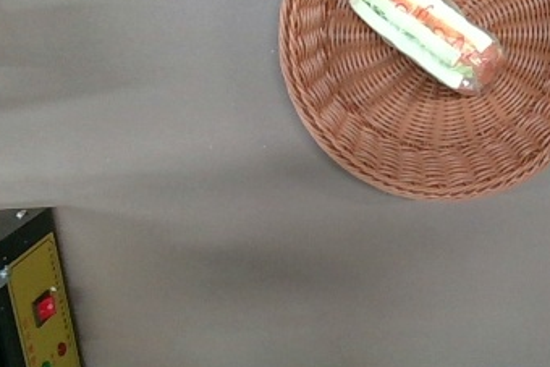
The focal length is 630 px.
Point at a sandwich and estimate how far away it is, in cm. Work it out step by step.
Position in the image: (423, 25)
Edges: (403, 52), (442, 1)
Size in pixels = √((442 − 403)² + (52 − 1)²) = 64 px
True size ≈ 5.0 cm
Depth = focal length × true size ÷ size in pixels = 630 × 5.0 ÷ 64 = 49.2 cm
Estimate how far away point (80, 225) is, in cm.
65.2
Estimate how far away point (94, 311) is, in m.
0.68
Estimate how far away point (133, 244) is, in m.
0.66
